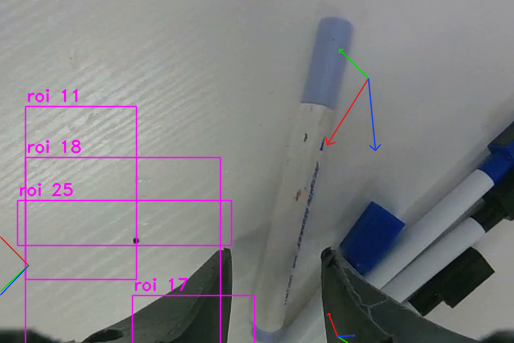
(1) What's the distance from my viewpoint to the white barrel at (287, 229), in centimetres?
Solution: Approximately 15.8 centimeters
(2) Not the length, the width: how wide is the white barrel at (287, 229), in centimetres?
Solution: Approximately 1.3 centimeters
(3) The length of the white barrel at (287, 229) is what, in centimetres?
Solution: Approximately 9.6 centimeters
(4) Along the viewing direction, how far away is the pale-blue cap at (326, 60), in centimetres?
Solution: Approximately 14.6 centimeters
